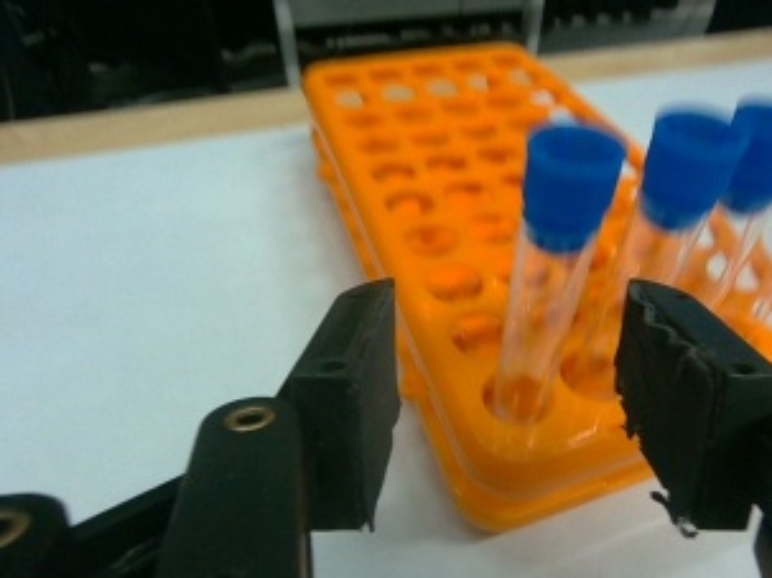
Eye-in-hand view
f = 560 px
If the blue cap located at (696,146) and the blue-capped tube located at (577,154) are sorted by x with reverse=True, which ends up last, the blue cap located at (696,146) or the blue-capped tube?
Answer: the blue-capped tube
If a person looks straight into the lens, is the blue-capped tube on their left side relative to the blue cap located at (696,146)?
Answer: no
